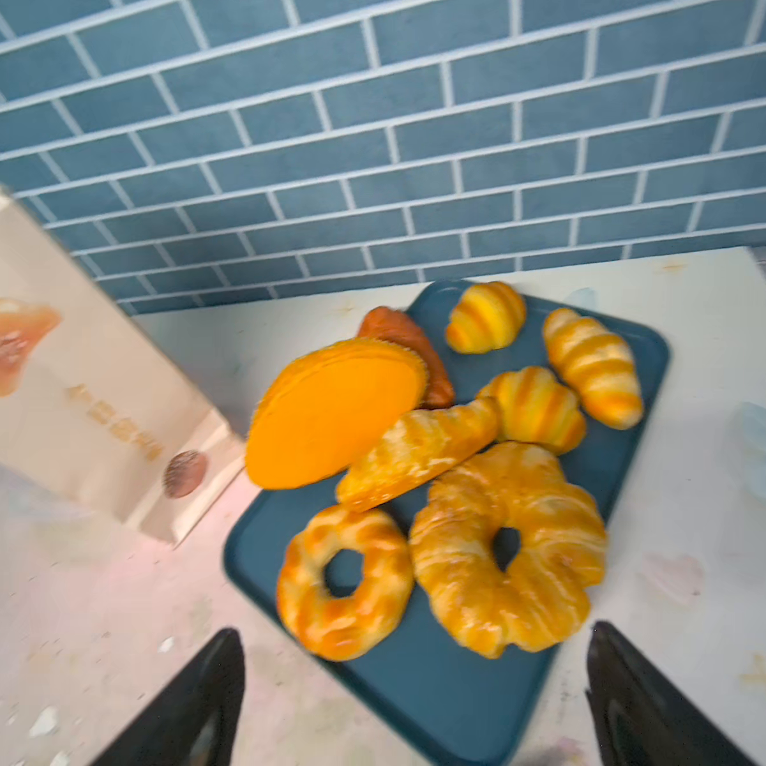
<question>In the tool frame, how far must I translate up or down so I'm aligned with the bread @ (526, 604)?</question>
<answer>Down 14.2 cm</answer>
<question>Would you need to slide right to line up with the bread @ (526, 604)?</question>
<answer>Yes</answer>
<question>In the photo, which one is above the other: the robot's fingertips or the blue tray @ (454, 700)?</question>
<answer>The robot's fingertips</answer>
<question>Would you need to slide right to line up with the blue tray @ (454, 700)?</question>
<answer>Yes</answer>
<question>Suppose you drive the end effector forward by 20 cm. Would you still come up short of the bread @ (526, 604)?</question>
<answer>No</answer>
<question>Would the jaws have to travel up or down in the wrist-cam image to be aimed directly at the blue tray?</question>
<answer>Down</answer>
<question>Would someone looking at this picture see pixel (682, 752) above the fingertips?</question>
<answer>No</answer>
